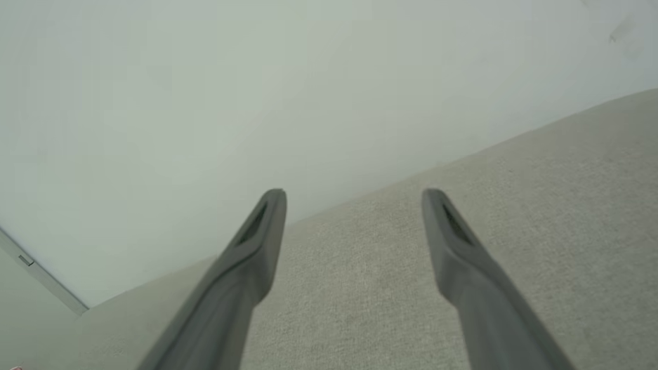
camera-nearest of the spot at pixel (243, 239) and the spot at pixel (399, 199) = spot at pixel (243, 239)
the spot at pixel (356, 360) camera depth (cm) = 25.5
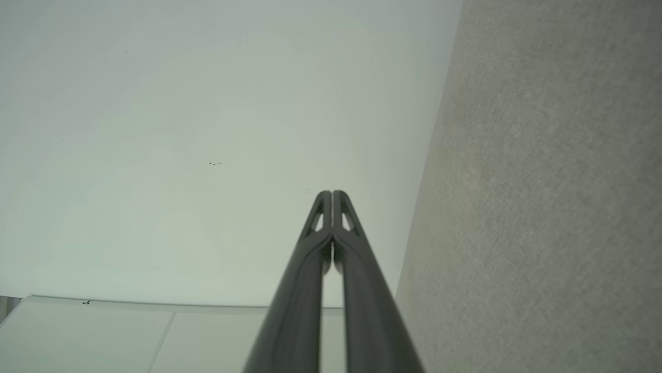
camera-nearest of the spot at pixel (341, 174) and the spot at pixel (467, 293) = spot at pixel (467, 293)
the spot at pixel (604, 164) camera depth (cm) = 12.3
